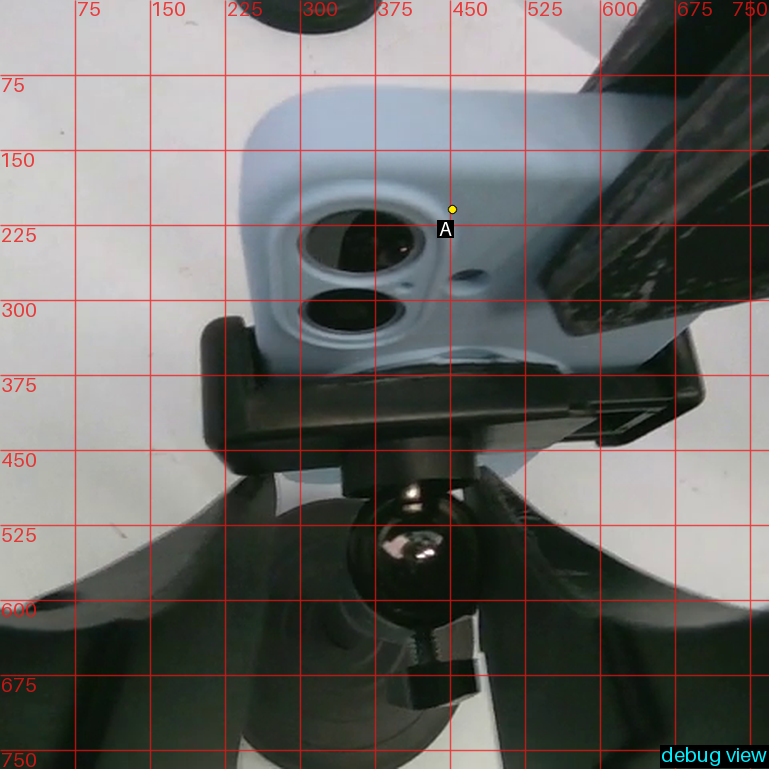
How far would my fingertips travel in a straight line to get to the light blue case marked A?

8.3 cm

